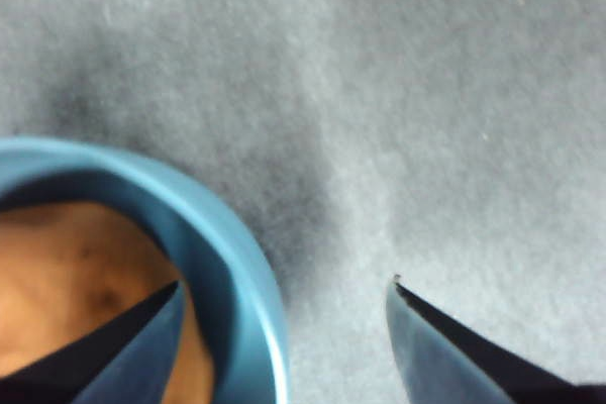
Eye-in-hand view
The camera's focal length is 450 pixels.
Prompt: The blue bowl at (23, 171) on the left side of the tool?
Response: Yep

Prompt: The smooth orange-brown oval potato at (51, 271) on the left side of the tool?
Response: Yep

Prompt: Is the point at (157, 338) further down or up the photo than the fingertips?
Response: Down

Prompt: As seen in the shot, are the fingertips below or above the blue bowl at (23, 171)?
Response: Below

